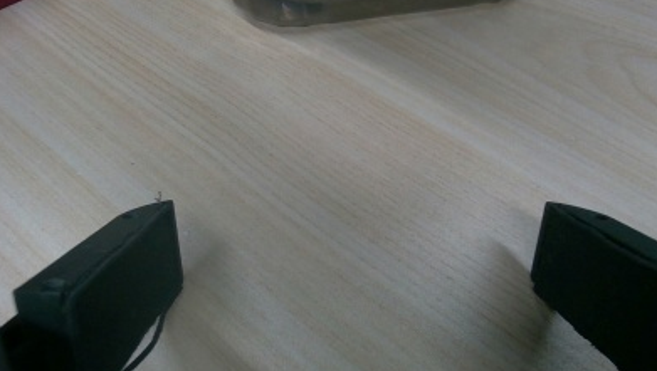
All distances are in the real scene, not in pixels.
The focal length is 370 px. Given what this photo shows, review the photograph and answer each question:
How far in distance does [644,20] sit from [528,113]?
7.3 cm

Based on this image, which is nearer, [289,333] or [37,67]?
[289,333]

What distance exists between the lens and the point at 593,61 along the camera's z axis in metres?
0.135

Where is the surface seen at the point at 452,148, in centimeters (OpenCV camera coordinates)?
(3.9, -1.2, 11.7)

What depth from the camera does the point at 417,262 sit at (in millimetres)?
100

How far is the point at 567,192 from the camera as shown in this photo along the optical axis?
0.110 metres

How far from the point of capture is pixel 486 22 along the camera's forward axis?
0.144 m

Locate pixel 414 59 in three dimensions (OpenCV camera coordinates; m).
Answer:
(0.031, -0.046, 0.134)

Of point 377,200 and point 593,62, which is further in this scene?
point 593,62

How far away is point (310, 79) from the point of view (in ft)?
0.423

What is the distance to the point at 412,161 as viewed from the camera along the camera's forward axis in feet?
0.375

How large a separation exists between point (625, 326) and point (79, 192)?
5.34 inches

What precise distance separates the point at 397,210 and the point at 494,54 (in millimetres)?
76

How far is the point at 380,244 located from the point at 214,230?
47 millimetres

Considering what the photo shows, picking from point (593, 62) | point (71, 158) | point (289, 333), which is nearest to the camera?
point (289, 333)

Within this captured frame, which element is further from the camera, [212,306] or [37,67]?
[37,67]

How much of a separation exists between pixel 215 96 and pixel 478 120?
89mm

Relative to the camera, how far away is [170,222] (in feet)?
0.256

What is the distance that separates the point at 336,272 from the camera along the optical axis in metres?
0.098

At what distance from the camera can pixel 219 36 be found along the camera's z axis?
5.45 inches

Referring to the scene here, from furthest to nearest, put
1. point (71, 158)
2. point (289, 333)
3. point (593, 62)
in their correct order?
point (593, 62) → point (71, 158) → point (289, 333)

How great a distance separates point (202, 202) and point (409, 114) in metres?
0.072

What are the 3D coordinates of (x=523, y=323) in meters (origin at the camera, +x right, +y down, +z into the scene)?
(0.050, 0.035, 0.093)
